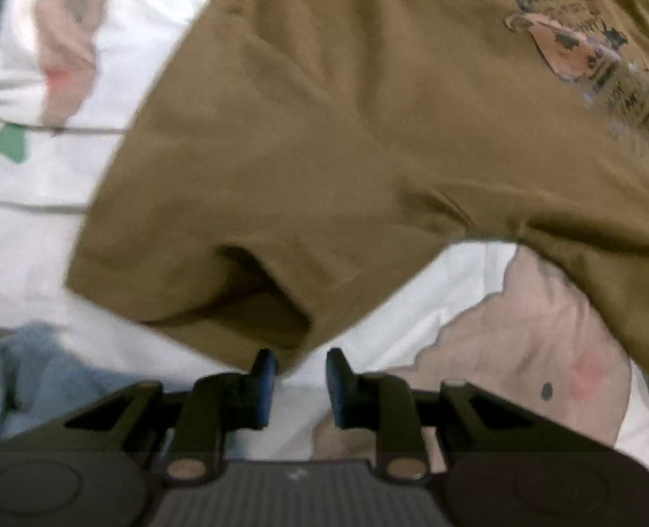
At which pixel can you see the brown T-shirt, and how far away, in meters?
(377, 115), 0.214 meters

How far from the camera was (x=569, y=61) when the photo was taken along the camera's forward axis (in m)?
0.226

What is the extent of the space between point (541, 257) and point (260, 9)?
0.257 m

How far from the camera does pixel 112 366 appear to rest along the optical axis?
188 millimetres

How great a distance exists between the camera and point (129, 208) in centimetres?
19.9

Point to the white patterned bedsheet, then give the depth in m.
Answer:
[47,197], 0.206 m

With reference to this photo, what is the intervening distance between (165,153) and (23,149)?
14.9 cm

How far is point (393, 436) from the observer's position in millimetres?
68

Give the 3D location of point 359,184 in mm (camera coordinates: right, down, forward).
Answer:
(20, -44, 203)

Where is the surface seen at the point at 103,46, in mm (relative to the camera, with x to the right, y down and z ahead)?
(-178, -179, 220)

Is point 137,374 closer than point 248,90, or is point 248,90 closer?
point 137,374

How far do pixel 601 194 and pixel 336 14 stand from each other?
0.231m

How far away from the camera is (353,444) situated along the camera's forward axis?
6.98 inches

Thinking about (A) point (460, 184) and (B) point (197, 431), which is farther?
(A) point (460, 184)

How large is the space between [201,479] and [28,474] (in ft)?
0.110

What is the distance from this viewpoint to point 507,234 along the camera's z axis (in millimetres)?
197

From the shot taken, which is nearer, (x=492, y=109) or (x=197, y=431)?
(x=197, y=431)

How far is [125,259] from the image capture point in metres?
0.196

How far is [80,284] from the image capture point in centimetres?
19.5
